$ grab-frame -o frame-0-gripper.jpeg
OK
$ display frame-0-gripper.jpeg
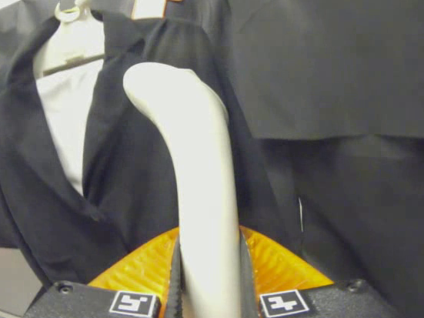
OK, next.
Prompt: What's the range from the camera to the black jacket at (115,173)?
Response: About 29.8 centimeters.

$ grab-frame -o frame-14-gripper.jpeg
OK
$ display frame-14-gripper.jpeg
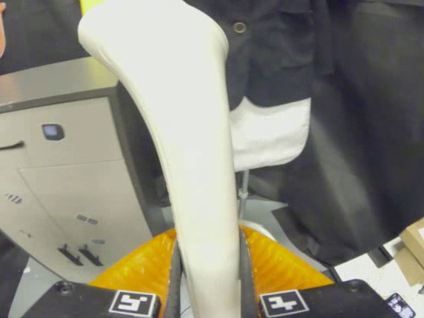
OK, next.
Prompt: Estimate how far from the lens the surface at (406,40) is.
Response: It's 27.6 centimeters away.

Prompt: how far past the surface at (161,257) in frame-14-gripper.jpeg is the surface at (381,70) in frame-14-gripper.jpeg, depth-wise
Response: Close to 25.2 centimeters.

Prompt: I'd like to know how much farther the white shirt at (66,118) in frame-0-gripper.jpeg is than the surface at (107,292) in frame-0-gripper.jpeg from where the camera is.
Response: The white shirt at (66,118) in frame-0-gripper.jpeg is 21.8 centimeters farther back.

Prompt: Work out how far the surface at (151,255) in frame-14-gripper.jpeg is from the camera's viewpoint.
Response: The depth is 10.9 centimeters.

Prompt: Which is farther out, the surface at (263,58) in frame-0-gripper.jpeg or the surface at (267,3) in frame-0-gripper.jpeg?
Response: The surface at (263,58) in frame-0-gripper.jpeg is further away.

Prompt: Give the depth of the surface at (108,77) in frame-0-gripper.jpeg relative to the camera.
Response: Maybe 27.5 centimeters.

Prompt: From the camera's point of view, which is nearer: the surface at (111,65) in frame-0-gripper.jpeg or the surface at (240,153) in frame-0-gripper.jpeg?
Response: The nearer one is the surface at (111,65) in frame-0-gripper.jpeg.

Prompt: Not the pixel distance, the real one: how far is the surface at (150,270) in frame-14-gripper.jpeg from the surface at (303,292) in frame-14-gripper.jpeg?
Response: They're about 6.4 centimeters apart.

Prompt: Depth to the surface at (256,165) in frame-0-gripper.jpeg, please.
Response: About 34.7 centimeters.

